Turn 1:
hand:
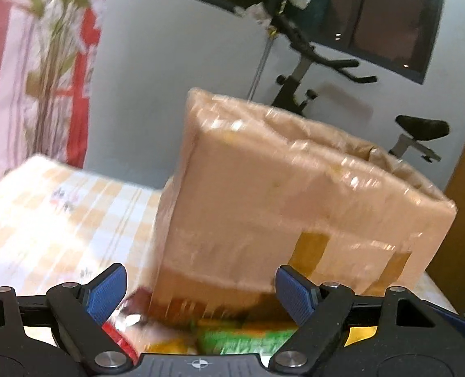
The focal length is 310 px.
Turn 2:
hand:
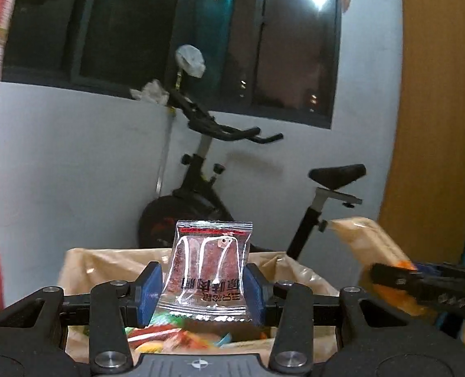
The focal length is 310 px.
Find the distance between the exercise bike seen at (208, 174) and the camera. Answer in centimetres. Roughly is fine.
144 cm
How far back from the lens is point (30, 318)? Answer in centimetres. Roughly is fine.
7 cm
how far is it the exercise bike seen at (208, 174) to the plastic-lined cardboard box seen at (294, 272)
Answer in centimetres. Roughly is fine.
107 cm
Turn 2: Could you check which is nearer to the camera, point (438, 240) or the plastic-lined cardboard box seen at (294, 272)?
The plastic-lined cardboard box seen at (294, 272)
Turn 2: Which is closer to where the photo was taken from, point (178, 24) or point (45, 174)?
Point (45, 174)
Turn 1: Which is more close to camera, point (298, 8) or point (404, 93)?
Point (404, 93)
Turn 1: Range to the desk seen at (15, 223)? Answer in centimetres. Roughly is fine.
35 cm
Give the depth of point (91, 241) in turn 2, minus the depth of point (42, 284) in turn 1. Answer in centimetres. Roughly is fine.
105 cm
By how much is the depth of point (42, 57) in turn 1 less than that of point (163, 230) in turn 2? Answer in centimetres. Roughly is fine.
101 cm
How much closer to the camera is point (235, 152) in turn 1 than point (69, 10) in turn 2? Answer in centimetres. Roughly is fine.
87 cm
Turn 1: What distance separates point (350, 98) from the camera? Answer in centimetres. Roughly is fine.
145 cm
